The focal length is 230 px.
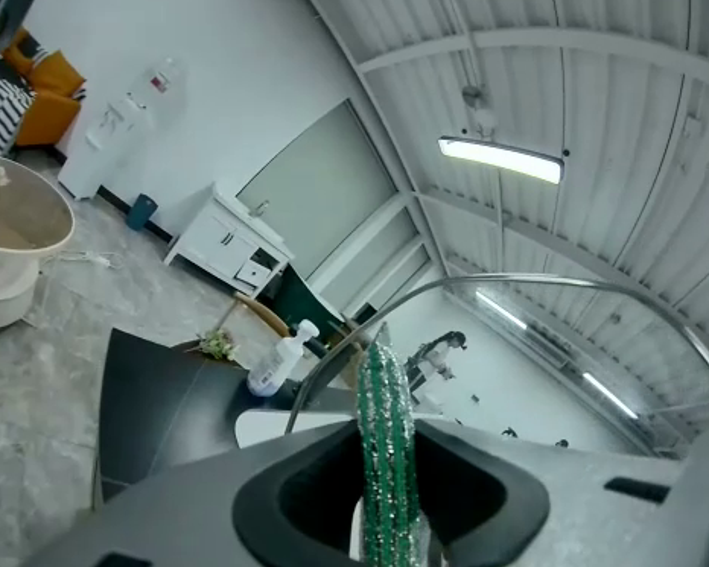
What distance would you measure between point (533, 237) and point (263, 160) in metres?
2.973

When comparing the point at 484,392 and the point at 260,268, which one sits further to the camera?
the point at 484,392

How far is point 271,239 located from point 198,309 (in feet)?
3.123

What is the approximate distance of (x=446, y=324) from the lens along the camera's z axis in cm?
454.3

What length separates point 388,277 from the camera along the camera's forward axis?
400.8 cm

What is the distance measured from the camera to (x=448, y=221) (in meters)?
3.568

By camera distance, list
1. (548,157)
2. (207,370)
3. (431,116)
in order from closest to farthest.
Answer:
1. (207,370)
2. (548,157)
3. (431,116)

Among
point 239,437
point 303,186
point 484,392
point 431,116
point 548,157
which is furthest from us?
point 484,392

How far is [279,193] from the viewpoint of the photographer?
2617 millimetres

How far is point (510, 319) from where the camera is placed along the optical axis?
137.09 inches

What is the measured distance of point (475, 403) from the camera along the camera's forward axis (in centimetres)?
363.1

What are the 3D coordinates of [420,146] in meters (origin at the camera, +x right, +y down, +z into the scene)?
(0.804, -1.787, 2.689)

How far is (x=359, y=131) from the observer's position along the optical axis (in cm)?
268.6

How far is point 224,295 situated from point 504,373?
4.697 m

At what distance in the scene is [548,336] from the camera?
10.483 ft

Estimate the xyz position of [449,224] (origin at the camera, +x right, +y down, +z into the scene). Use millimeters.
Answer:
(1564, -1025, 3605)

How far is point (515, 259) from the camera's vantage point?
279.3cm

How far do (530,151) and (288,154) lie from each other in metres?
2.336

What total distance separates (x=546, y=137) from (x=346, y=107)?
2159mm

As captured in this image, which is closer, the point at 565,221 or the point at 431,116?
the point at 565,221

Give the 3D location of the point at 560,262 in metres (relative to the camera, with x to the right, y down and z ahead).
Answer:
(2.370, -0.318, 2.060)

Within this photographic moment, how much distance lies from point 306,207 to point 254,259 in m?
1.010
